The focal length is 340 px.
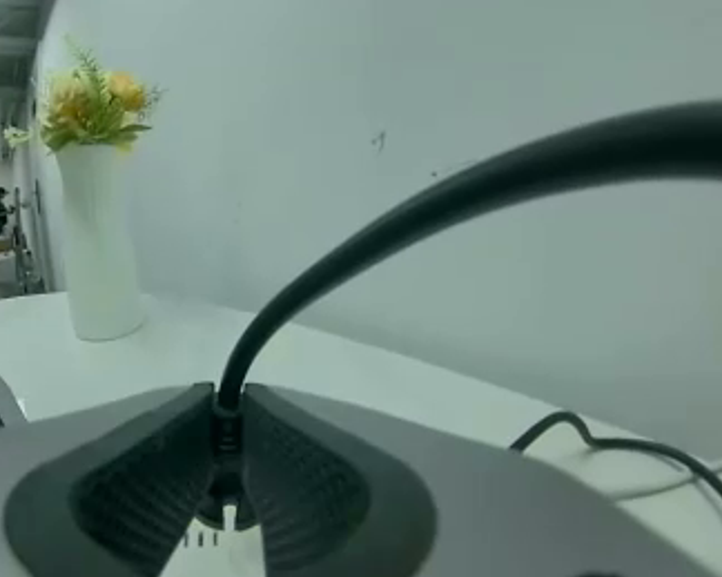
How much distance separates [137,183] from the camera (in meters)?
0.67

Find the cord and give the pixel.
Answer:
(455, 194)

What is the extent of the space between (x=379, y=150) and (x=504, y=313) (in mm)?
193

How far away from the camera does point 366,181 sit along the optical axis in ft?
1.17

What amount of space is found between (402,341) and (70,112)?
0.43 meters

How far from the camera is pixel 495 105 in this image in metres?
0.28

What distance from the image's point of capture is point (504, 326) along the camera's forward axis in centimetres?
31.8

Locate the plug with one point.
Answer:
[226, 466]

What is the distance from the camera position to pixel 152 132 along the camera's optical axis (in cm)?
58.0

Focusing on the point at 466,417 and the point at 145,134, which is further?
the point at 145,134

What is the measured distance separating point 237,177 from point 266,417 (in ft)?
1.47

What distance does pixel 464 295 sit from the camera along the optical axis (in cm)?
33.2

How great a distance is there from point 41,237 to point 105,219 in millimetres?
3012

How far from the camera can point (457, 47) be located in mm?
272

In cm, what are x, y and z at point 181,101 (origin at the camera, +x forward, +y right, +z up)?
(49.9, -31.5, 35.0)

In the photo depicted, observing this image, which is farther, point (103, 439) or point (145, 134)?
point (145, 134)

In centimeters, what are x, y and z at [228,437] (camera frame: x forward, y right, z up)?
(10.4, -4.0, -5.1)

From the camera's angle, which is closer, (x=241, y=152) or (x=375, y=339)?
(x=375, y=339)

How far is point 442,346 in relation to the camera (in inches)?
13.92
